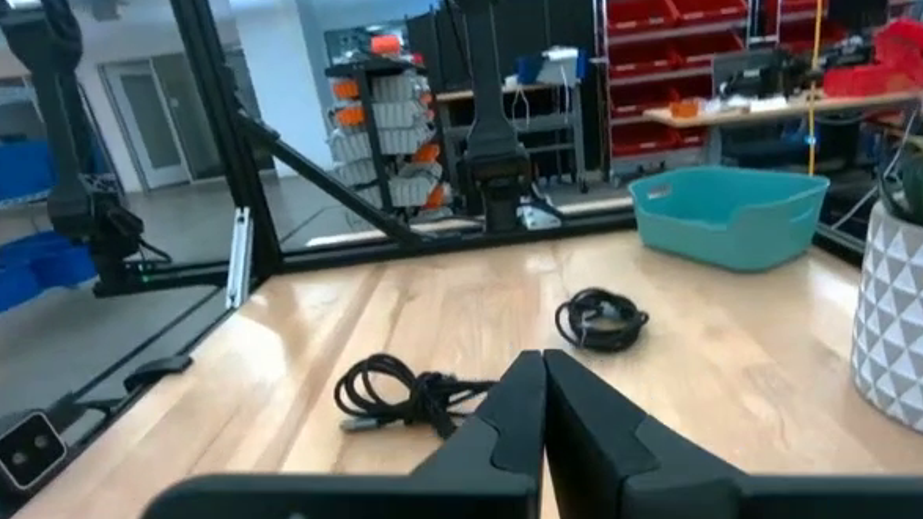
[request] If the gripper were to line up with the white patterned pot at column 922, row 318, would it shift left or right? Use a full sentence.
[reply] To center on the white patterned pot, the arm must translate right.
[request] Still short of the white patterned pot after the jaws advance 40 centimetres straight ahead? Write 1 for yes and 0 for no.
[reply] 0
